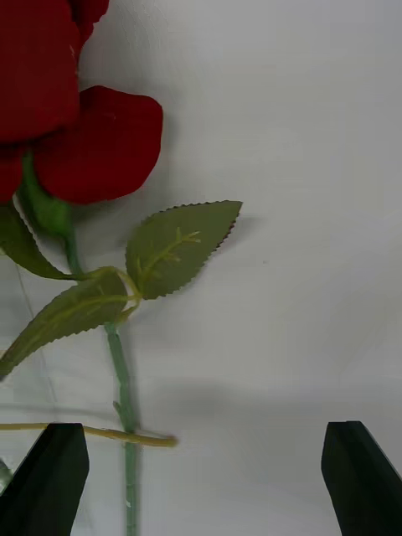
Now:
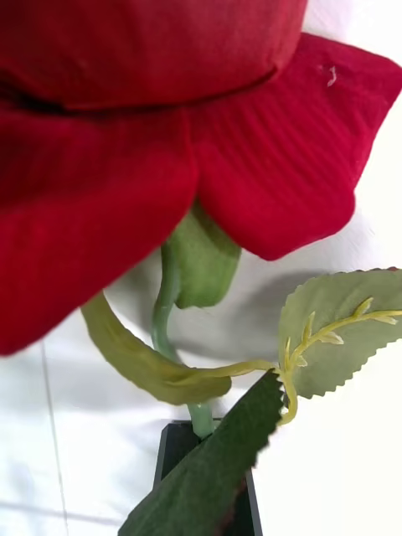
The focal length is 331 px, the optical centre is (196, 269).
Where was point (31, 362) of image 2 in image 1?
[19, 302]
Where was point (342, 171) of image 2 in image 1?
[144, 160]
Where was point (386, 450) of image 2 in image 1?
[246, 332]
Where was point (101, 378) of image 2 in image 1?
hidden
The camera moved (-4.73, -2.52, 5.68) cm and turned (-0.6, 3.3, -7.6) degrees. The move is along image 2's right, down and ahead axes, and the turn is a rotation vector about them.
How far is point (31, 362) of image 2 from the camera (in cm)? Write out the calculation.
Match in image 1: (19, 302)
Lens distortion: small
Corrected for the turn = (19, 302) rotated by (0.6, -3.3, 7.6) degrees = (-9, 274)
Shift in y = 274 - 362 = -88 px
Pixels from centre = 274 - 269 = 5 px
Depth = (focal length * move down - pixels from centre * move ahead) / shift = (331 * (-2.52) - 5 * 5.68) / (-88) = (-834.12 - 28.4) / (-88) = -862.52 / (-88) = 9.8 cm
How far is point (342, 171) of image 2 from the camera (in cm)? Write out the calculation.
Match in image 1: (144, 160)
Lens distortion: small
Corrected for the turn = (144, 160) rotated by (0.6, -3.3, 7.6) degrees = (139, 148)
Shift in x = 139 - 342 = -203 px
Pixels from centre = 139 - 196 = -57 px
Depth = (focal length * move right - pixels from centre * move ahead) / shift = (331 * (-4.73) - (-57) * 5.68) / (-203) = (-1565.63 - (-323.76)) / (-203) = -1241.87 / (-203) = 6.1 cm
